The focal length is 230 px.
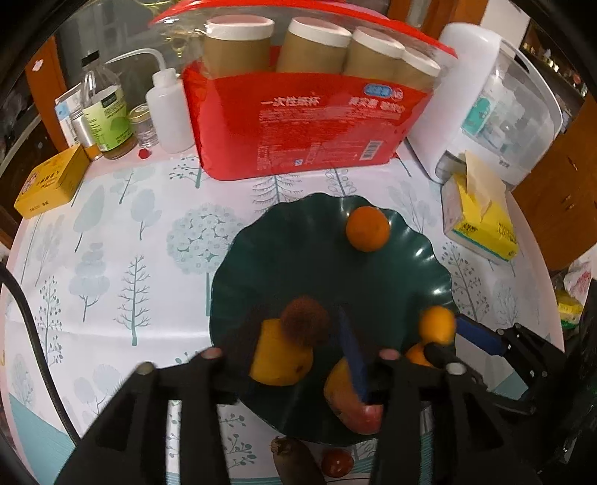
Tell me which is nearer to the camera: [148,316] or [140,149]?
[148,316]

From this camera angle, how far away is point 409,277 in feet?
0.744

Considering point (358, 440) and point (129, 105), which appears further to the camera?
point (129, 105)

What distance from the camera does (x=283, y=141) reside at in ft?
0.725

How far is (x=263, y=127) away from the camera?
0.195 metres

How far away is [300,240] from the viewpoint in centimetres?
22.7

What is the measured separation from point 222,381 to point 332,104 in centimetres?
23.1

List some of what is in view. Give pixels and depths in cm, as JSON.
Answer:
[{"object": "green plate", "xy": [284, 243], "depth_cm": 22.1}, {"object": "brown fruit", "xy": [305, 322], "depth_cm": 13.3}]

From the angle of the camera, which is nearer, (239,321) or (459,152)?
(239,321)

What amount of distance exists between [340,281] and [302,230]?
0.062 m

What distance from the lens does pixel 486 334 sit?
0.129m

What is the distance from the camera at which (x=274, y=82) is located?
148 mm

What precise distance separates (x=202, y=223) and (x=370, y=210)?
176 millimetres

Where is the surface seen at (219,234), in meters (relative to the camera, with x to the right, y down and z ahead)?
(-0.081, -0.019, 0.230)

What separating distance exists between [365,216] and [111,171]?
1.232ft

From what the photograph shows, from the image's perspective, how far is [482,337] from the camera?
13.3 centimetres

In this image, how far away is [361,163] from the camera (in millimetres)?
300

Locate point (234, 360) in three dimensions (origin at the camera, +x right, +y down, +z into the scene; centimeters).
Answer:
(-2.3, 4.0, 7.7)
